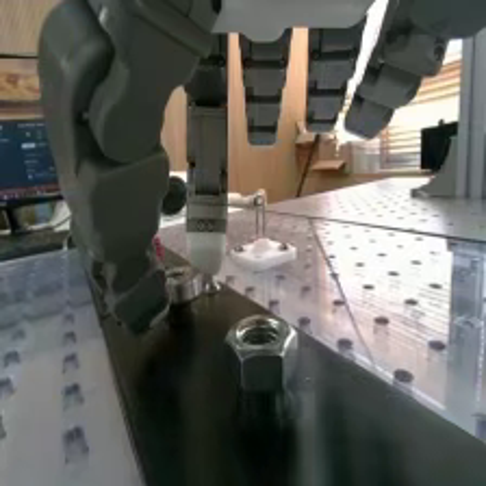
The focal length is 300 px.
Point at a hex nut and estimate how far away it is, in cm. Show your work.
Location: (265, 348)
Endpoints: (233, 353), (296, 353)
Size in the image = 296 − 233 = 63 px
Actual size ≈ 1.7 cm
Distance = focal length × actual size / size in the image = 300 × 1.7 / 63 = 8.1 cm
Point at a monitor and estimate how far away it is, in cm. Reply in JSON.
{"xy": [27, 168], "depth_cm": 85.0}
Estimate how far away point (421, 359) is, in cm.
11.0
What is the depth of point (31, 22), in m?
2.140
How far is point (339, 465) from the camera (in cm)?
6.9
